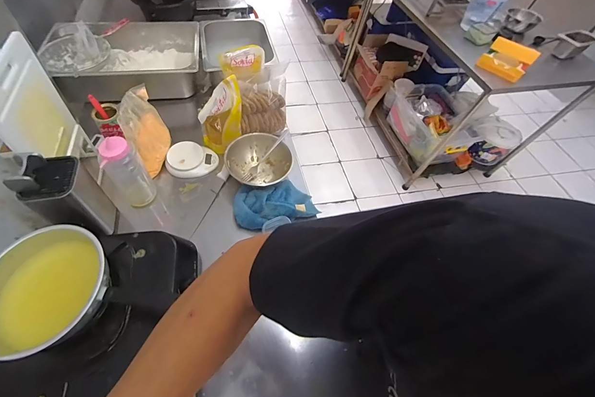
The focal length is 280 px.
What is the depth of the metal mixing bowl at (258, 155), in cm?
83.6
